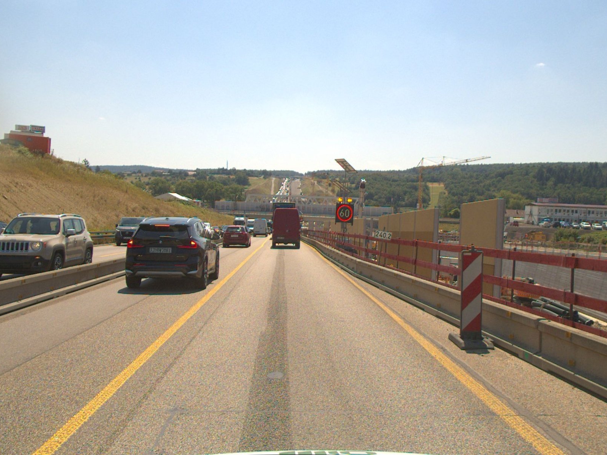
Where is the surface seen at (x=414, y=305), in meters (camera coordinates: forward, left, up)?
(12.10, -2.19, -1.46)

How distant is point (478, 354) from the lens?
24.9 ft

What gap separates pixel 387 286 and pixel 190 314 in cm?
584

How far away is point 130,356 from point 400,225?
123 feet

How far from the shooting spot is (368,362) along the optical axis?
697cm

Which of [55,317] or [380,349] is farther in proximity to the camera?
[55,317]

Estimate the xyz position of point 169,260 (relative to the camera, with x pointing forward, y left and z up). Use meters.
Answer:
(13.05, 2.88, -0.67)

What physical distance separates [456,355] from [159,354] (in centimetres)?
356

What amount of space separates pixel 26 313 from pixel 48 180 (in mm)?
56403

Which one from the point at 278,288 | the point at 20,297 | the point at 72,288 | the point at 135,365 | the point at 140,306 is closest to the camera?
the point at 135,365

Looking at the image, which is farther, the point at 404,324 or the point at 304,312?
the point at 304,312

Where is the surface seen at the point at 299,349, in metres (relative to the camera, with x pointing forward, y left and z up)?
(7.56, 0.05, -1.44)

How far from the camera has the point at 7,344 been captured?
7.57 metres

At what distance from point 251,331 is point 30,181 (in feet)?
174

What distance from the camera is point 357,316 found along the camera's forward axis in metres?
10.5

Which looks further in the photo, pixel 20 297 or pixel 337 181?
pixel 337 181

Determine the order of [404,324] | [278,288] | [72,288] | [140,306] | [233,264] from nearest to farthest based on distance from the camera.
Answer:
[404,324] → [140,306] → [72,288] → [278,288] → [233,264]

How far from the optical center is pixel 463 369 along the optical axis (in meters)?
6.70

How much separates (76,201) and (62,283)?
53.0 m

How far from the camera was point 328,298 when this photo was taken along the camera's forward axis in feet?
42.7

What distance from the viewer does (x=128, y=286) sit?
43.8ft

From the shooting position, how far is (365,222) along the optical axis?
63.8m

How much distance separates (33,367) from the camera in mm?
6388
